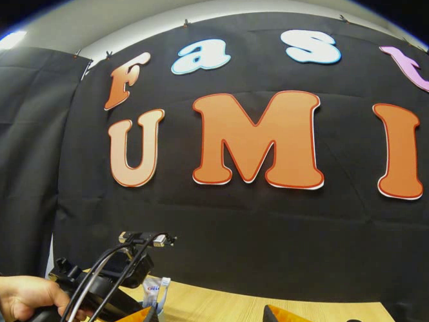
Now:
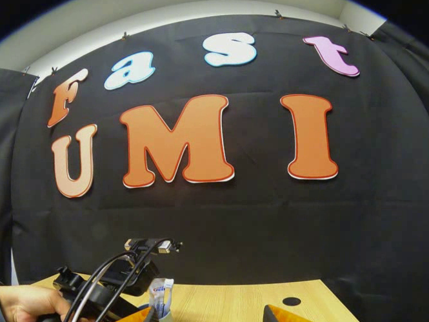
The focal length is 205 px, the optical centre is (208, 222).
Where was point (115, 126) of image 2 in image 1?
[186, 113]
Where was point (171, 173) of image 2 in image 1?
[252, 173]
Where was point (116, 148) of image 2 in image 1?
[186, 138]
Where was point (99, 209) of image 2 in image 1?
[159, 203]
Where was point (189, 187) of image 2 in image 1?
[270, 191]
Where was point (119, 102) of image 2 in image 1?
[190, 89]
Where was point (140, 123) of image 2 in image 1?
[217, 112]
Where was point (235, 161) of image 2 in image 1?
[325, 168]
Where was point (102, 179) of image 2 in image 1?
[167, 170]
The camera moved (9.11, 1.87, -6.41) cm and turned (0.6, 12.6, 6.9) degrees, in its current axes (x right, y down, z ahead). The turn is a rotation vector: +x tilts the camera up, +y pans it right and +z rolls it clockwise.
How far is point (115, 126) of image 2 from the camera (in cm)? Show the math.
Match in image 1: (186, 113)
Lens distortion: too large to triangulate
Depth ~ 58.2 cm
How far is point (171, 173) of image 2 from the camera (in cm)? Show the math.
Match in image 1: (252, 173)
Lens distortion: too large to triangulate
Depth ~ 58.0 cm
